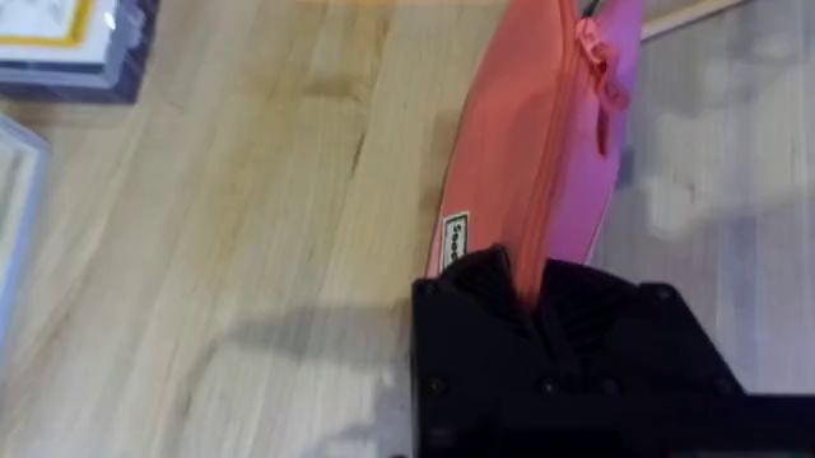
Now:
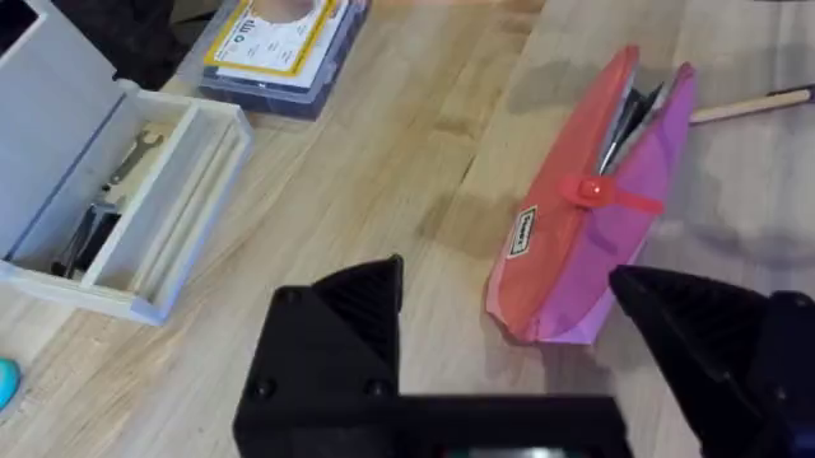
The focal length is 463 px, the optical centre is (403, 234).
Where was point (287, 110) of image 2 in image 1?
[84, 96]
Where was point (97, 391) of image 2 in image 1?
out of view
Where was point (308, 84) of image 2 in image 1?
[101, 57]
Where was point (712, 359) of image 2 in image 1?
on the gripper
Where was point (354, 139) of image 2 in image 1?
[196, 127]
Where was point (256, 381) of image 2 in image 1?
on the gripper
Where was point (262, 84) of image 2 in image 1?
[31, 65]
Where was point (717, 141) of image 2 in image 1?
[663, 64]
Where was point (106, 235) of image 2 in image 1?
out of view
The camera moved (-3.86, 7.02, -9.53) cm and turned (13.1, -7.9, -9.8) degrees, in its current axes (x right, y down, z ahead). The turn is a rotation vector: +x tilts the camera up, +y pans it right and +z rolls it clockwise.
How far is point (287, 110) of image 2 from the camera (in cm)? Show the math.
In image 1: (84, 96)
Lens distortion: small
With the camera's turn undone = (84, 96) rotated by (-13.1, 7.9, 9.8) degrees = (198, 171)
Disparity in x = 198 - 287 = -89 px
Pixels from centre = 198 - 403 = -205 px
Depth = (focal length · move right - pixels from centre · move ahead) / disparity = (463 · (-3.86) - (-205) · (-9.53)) / (-89) = (-1787.18 - 1953.65) / (-89) = -3740.83 / (-89) = 42.0 cm
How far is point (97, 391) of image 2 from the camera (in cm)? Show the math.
In image 1: out of view, so can't triangulate
Estimated depth ≈ 32.3 cm
